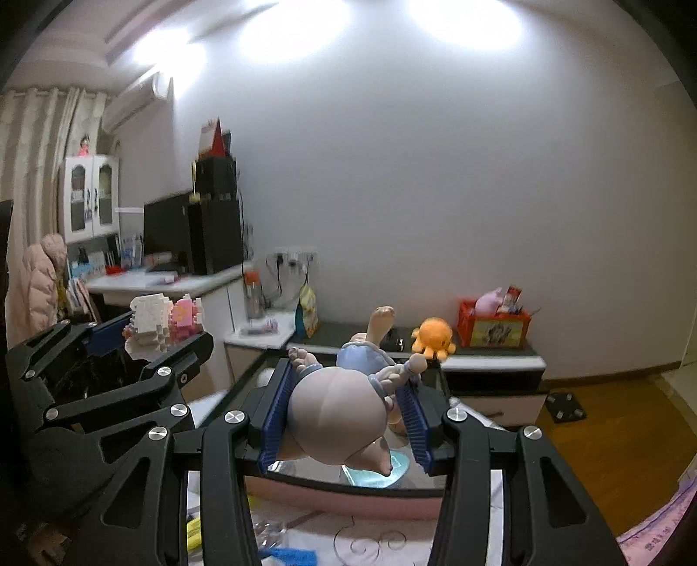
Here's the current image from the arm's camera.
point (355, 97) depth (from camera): 1067 mm.
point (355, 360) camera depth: 112 mm.
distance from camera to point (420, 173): 1128 mm.
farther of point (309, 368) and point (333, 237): Point (333, 237).
